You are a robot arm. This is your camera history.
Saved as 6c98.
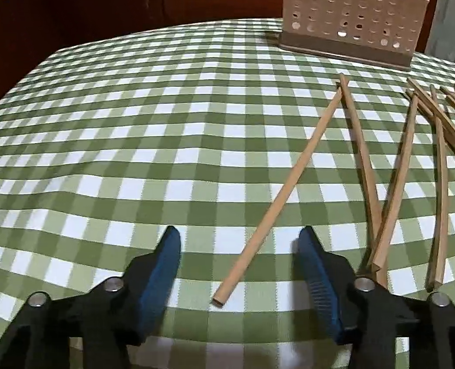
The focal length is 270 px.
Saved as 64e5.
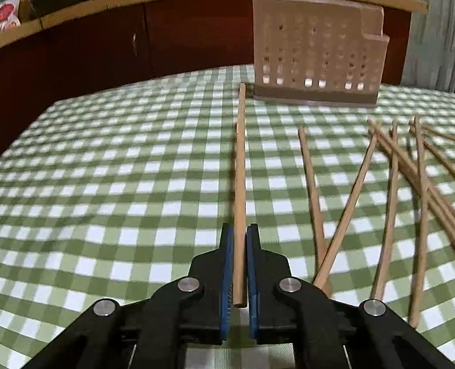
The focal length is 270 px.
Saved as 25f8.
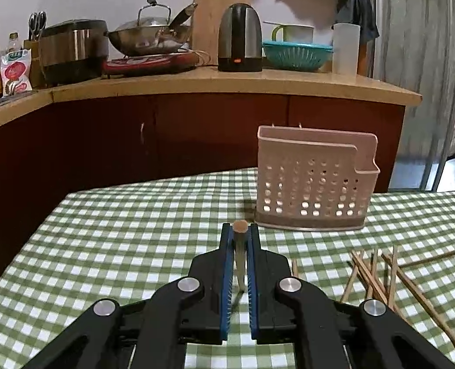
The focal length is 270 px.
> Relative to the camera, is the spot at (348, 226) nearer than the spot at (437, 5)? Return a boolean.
True
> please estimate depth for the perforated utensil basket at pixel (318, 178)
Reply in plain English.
The range from the camera to the perforated utensil basket at pixel (318, 178) is 361 millimetres.
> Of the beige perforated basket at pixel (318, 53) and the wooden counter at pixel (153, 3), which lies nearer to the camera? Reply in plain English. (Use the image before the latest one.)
The nearer to the camera, of the beige perforated basket at pixel (318, 53) and the wooden counter at pixel (153, 3), is the beige perforated basket.
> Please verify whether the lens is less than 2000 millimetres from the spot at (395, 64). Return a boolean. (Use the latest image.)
True
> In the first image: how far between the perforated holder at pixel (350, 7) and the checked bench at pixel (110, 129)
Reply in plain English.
The direct distance between the perforated holder at pixel (350, 7) and the checked bench at pixel (110, 129) works out to 280 millimetres.
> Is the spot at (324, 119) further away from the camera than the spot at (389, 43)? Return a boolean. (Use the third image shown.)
False
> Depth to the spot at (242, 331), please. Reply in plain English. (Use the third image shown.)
The depth at the spot at (242, 331) is 255 millimetres.
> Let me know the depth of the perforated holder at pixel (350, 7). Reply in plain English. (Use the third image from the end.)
The range from the camera to the perforated holder at pixel (350, 7) is 232 millimetres.
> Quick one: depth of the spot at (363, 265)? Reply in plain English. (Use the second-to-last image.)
The spot at (363, 265) lies at roughly 158 millimetres from the camera.
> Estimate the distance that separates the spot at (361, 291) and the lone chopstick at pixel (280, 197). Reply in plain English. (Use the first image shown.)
A straight line from the spot at (361, 291) to the lone chopstick at pixel (280, 197) would be 77 millimetres long.
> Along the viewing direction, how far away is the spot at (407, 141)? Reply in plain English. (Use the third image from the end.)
The picture puts the spot at (407, 141) at a depth of 161 millimetres.
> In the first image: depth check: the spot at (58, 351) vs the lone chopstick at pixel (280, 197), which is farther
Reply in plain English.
Of the two, the spot at (58, 351) and the lone chopstick at pixel (280, 197), the farther is the lone chopstick at pixel (280, 197).
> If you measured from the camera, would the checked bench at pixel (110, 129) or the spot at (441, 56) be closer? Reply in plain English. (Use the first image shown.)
Between the spot at (441, 56) and the checked bench at pixel (110, 129), the nearer to the camera turns out to be the checked bench at pixel (110, 129).
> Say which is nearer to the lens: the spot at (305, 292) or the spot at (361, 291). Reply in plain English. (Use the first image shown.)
Between the spot at (361, 291) and the spot at (305, 292), the nearer to the camera turns out to be the spot at (361, 291).
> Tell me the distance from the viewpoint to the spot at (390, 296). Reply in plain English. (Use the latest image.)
From the lens, the spot at (390, 296) is about 265 millimetres away.
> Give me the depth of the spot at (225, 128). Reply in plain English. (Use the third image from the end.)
The depth at the spot at (225, 128) is 187 millimetres.
